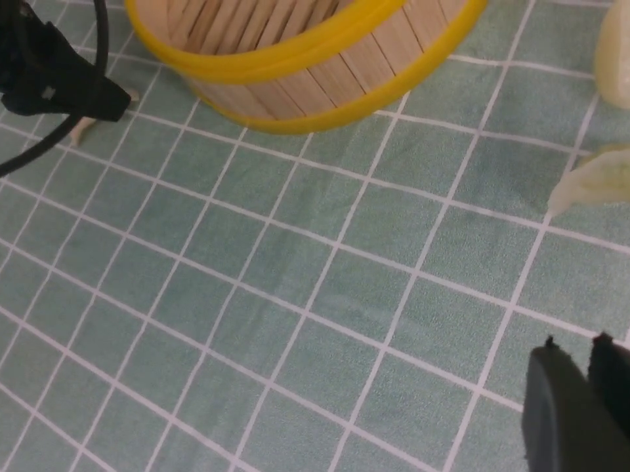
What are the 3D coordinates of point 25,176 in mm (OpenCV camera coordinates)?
(-217, -45, 461)

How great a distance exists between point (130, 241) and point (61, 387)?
0.320 feet

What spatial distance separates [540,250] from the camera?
0.27 m

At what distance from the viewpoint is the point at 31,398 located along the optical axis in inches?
14.85

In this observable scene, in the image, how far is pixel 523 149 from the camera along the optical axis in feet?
0.95

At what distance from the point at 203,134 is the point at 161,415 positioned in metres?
0.18

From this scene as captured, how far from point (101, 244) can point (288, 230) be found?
14.1 cm

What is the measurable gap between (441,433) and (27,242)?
32.3 centimetres

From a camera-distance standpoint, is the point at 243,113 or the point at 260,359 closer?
the point at 260,359

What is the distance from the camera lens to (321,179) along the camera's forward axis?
33.7 centimetres

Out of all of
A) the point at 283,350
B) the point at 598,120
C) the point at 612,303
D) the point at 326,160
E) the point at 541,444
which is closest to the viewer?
the point at 541,444

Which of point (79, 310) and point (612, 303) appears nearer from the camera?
point (612, 303)

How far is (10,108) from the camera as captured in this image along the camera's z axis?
347 millimetres

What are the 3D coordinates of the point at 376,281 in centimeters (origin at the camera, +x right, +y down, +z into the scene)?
(3.1, 2.3, 29.9)

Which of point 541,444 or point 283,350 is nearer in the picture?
point 541,444

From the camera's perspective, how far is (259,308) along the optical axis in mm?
325

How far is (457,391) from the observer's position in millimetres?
262

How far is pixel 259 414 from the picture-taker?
11.89 inches

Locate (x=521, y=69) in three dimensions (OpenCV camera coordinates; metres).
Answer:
(0.106, -0.086, 0.305)

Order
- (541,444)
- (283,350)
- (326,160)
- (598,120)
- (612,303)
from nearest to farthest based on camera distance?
1. (541,444)
2. (612,303)
3. (598,120)
4. (283,350)
5. (326,160)

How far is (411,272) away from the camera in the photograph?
292mm

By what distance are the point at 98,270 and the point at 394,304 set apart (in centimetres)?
20.5

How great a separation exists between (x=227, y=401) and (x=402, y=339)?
100 mm
